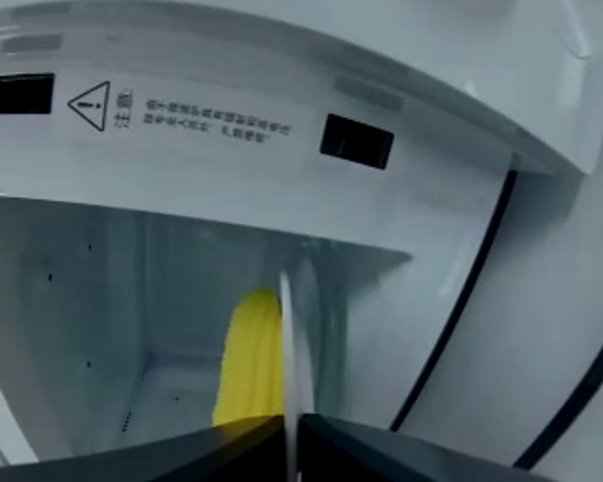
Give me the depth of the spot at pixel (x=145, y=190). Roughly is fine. 0.09 m
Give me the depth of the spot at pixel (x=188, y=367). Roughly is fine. 0.39 m
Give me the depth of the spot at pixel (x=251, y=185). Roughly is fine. 0.10 m
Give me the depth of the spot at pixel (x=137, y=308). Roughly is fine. 0.34 m
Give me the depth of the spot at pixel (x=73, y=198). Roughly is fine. 0.09 m
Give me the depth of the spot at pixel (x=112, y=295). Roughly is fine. 0.29 m
